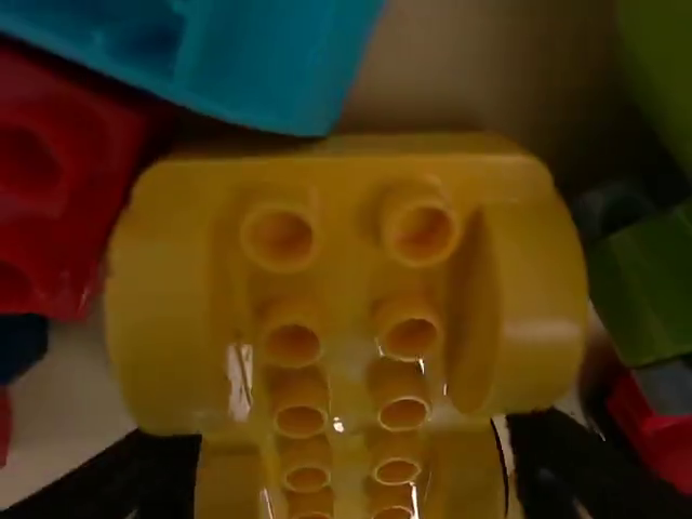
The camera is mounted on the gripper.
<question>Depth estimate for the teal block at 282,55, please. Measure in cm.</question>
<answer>4.4</answer>
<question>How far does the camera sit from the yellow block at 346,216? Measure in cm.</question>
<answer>5.6</answer>
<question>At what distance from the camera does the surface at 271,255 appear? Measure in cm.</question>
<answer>5.3</answer>
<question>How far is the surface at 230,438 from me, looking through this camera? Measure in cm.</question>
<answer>7.4</answer>
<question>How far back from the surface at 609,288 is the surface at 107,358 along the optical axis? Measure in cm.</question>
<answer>2.5</answer>
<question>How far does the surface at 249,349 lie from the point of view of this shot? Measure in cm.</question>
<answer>6.4</answer>
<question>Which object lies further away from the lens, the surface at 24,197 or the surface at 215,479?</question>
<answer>surface at 215,479</answer>
